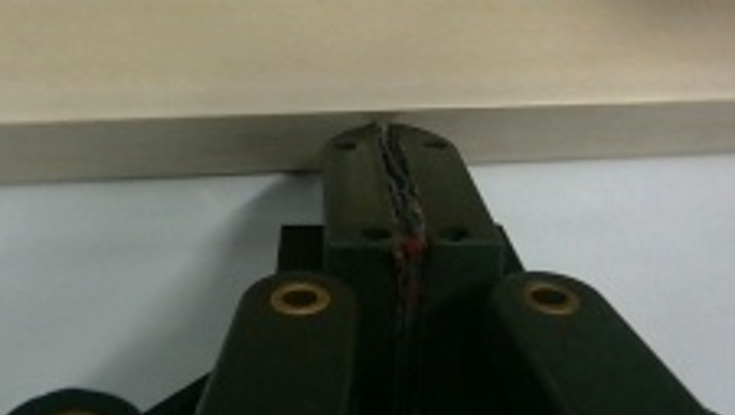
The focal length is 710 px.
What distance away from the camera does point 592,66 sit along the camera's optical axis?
141mm

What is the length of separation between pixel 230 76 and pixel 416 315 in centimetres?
6.5

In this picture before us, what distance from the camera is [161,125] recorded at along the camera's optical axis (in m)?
0.12

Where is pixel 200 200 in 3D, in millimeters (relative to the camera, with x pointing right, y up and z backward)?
(-36, 1, -151)

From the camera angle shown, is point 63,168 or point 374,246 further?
point 63,168

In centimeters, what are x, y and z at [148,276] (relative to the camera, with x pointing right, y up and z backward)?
(-4.5, -1.4, -14.5)

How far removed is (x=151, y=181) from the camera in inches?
5.96

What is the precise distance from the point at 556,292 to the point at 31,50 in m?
0.10

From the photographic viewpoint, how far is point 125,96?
0.399ft

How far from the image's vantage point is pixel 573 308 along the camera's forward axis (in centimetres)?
7.4

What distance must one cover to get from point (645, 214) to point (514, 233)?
0.03m

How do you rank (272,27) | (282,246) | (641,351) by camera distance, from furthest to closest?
(272,27) → (282,246) → (641,351)

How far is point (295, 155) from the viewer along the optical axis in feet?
0.48

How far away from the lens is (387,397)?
85mm

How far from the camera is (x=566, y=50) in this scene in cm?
14.3

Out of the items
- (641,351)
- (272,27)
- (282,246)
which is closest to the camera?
(641,351)

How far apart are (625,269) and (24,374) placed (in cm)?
12.4

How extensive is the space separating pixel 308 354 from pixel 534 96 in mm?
85

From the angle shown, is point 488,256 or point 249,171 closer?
point 488,256

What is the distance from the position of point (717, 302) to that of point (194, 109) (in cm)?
11.5

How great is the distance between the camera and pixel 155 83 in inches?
4.89

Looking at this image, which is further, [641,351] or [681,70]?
[681,70]

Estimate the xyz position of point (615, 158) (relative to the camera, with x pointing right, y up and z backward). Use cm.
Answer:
(5.7, 1.2, -16.7)
